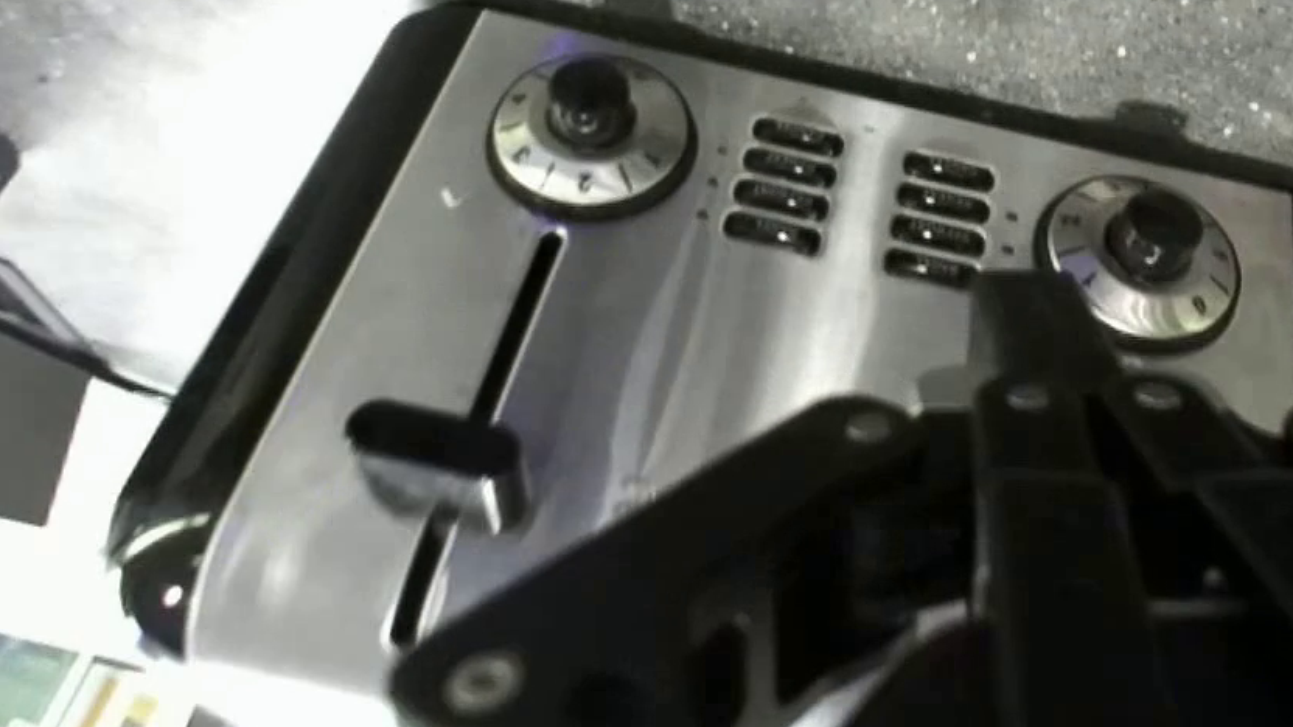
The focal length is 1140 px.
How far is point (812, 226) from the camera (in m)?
0.279
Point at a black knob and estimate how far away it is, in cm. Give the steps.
Location: (594, 112)
Edge pixels: (591, 56), (591, 151)
Apparent size = 151 - 56 = 95 px
Actual size ≈ 2.2 cm
Depth = focal length · actual size / apparent size = 1140 · 2.2 / 95 = 26.4 cm
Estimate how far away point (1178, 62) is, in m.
0.292
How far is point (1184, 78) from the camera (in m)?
0.296
